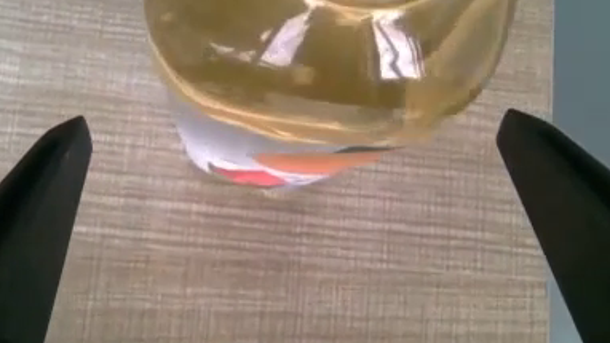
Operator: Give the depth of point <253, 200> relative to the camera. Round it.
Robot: Approx. 22 cm.
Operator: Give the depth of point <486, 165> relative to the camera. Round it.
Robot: Approx. 24 cm.
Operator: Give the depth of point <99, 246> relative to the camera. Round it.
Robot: Approx. 20 cm.
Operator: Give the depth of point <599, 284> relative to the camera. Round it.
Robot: Approx. 9 cm.
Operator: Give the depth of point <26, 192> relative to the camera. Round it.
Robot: Approx. 9 cm.
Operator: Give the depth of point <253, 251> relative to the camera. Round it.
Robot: Approx. 21 cm.
